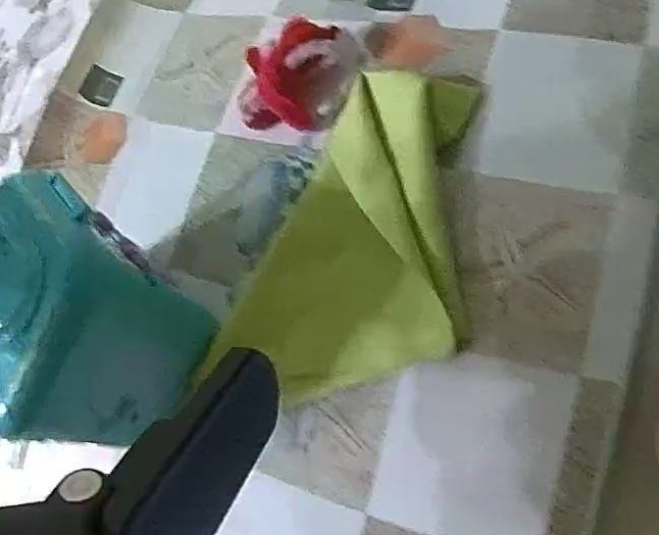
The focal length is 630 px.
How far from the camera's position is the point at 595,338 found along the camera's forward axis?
0.193 meters

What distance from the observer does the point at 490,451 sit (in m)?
0.199

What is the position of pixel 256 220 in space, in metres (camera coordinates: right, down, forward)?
(-0.031, -0.019, 0.266)

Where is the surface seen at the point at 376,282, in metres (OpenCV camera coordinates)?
(0.017, 0.005, 0.230)

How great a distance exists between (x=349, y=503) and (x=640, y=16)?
21.9 cm

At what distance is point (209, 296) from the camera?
0.267 meters

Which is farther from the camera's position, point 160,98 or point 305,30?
point 160,98

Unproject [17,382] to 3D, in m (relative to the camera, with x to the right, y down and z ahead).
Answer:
(-0.104, 0.039, 0.185)

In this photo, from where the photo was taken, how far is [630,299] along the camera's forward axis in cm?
19.0

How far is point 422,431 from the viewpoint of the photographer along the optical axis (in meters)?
0.211

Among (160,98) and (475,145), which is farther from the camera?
(160,98)

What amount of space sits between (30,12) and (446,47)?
0.353 m

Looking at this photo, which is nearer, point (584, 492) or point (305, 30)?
point (584, 492)

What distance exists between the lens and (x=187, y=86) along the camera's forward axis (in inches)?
12.16

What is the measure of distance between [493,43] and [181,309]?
164 mm

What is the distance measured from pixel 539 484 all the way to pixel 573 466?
0.013 meters

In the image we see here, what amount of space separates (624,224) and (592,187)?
1.8cm

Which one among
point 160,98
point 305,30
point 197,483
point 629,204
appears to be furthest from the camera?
point 160,98

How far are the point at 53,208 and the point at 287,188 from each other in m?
0.102

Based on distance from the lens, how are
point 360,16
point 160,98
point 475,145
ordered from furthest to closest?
point 160,98 → point 360,16 → point 475,145

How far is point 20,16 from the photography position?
0.429 meters

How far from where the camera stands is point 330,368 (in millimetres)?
231

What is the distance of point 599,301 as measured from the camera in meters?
0.195
